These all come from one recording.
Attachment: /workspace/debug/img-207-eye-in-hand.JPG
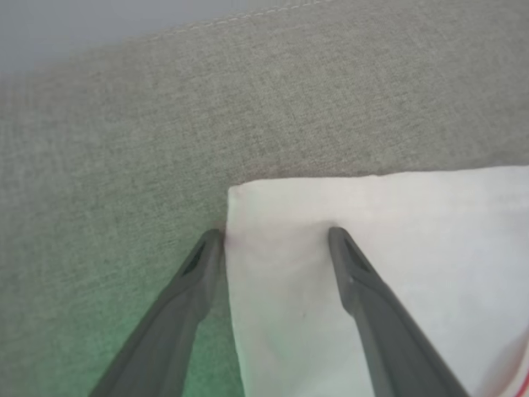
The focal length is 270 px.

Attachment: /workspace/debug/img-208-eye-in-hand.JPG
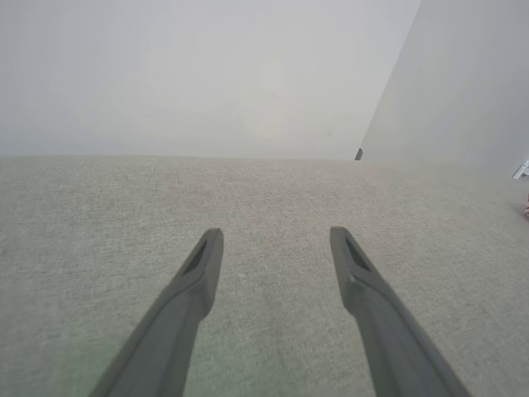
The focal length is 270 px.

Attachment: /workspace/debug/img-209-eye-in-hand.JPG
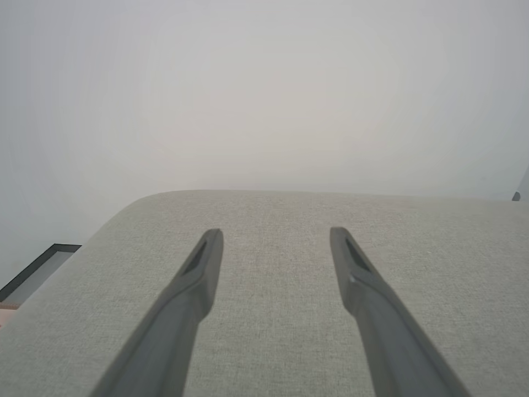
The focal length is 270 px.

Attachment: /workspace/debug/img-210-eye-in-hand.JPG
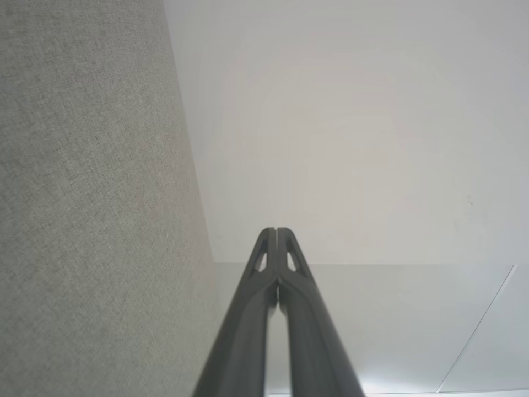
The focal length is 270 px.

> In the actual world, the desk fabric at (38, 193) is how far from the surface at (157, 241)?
5.3 in.
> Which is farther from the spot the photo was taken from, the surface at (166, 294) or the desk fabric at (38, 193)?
The surface at (166, 294).
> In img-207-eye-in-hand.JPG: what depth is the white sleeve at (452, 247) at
4.2 in.
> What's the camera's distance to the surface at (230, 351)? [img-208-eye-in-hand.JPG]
5.3 in.
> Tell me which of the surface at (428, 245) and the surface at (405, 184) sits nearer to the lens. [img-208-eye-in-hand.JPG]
The surface at (428, 245).
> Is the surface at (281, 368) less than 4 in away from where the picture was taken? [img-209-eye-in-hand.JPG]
No.
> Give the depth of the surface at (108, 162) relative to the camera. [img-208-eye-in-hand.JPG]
10.2 in.
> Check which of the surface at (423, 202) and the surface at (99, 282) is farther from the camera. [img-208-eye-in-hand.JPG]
The surface at (423, 202).
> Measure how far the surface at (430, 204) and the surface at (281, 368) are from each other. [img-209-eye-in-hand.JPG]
13.3 in.
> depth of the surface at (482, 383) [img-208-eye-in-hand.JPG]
5.5 in.
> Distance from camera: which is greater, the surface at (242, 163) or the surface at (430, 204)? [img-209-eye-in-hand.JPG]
The surface at (242, 163).
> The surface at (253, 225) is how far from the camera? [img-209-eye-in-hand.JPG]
15.1 in.
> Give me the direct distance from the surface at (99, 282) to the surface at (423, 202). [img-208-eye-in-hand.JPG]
11.8 in.
